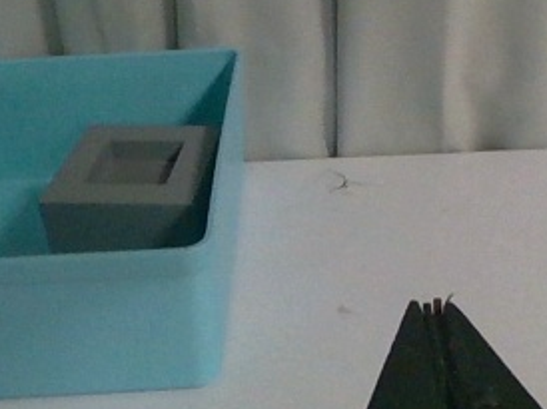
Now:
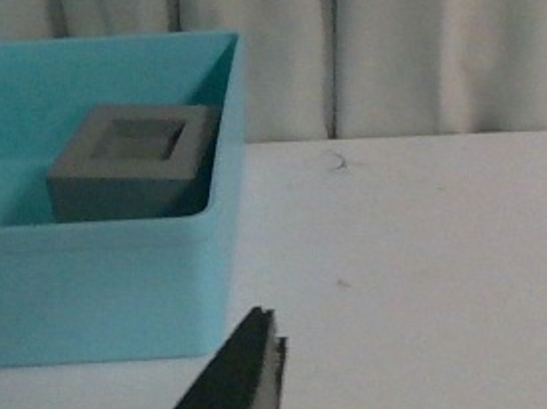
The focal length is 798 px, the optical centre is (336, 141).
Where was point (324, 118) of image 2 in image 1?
[325, 136]
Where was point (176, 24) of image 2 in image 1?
[174, 40]
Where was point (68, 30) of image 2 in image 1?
[63, 46]
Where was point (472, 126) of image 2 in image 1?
[476, 144]
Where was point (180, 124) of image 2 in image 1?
[178, 146]
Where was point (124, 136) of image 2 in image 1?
[120, 158]
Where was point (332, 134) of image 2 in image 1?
[333, 152]
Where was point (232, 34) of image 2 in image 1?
[231, 52]
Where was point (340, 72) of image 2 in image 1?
[341, 89]
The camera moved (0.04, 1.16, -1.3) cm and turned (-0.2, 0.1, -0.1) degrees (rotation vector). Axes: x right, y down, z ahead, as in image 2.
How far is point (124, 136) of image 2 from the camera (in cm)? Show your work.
Match in image 1: (120, 158)
Lens distortion: small
Without the rotation = (120, 158) rotated by (0.2, -0.1, 0.1) degrees = (118, 155)
Shift in y = 155 - 136 = 19 px
Pixels from centre = 155 - 141 = 14 px
Depth = (focal length * move down - pixels from centre * move ahead) / shift = (798 * 1.16 - 14 * (-1.3)) / 19 = (925.68 - (-18.2)) / 19 = 943.88 / 19 = 49.7 cm
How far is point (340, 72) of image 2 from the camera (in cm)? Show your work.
Match in image 1: (341, 89)
Lens distortion: small
Without the rotation = (341, 89) rotated by (0.2, -0.1, 0.1) degrees = (340, 86)
Shift in y = 86 - 72 = 14 px
Pixels from centre = 86 - 141 = -55 px
Depth = (focal length * move down - pixels from centre * move ahead) / shift = (798 * 1.16 - (-55) * (-1.3)) / 14 = (925.68 - 71.5) / 14 = 854.18 / 14 = 61.0 cm
